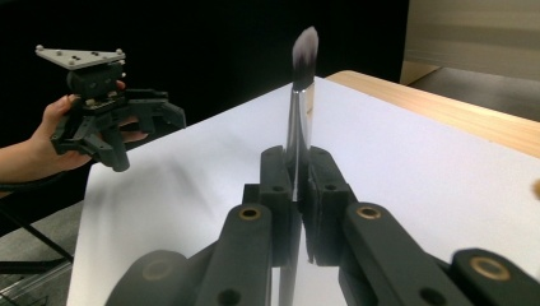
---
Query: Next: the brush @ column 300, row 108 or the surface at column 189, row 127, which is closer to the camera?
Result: The brush @ column 300, row 108
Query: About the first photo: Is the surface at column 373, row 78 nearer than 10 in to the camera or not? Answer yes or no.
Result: No
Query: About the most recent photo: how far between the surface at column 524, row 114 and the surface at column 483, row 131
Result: ~54.1 in
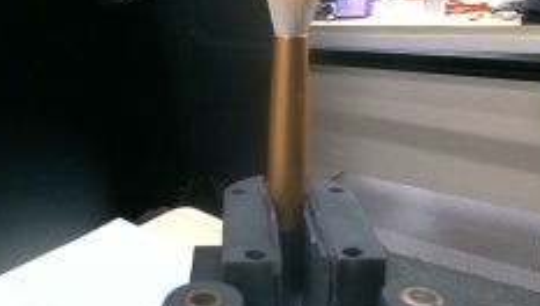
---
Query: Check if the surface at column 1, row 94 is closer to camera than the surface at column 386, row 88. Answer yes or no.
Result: Yes
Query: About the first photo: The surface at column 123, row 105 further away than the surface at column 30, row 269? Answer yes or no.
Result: No
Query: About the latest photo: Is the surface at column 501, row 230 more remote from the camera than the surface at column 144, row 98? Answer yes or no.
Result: Yes
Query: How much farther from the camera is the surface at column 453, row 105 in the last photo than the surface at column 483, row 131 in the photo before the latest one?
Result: 42.7 in
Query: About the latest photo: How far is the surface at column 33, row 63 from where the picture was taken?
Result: ~48.7 in
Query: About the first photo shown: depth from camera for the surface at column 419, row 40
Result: ~60.4 in
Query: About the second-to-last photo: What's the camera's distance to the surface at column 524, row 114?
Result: ~53.1 in
